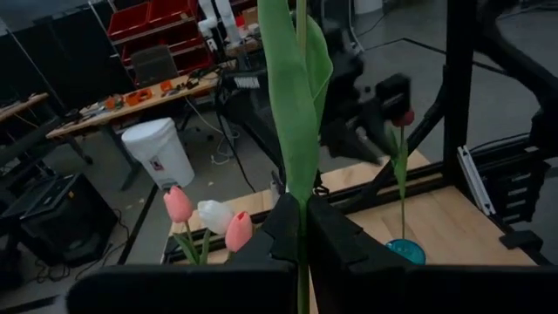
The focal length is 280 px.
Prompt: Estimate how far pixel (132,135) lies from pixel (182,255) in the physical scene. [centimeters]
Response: Around 198.9 centimeters.

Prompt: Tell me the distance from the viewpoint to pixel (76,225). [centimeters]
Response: It's about 200.3 centimeters away.

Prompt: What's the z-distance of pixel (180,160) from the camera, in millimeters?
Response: 2580 millimeters, roughly.

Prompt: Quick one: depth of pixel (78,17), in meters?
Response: Depth: 3.579 meters.

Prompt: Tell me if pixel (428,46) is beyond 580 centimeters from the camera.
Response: No

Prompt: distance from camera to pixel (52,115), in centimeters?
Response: 332.2 centimeters.

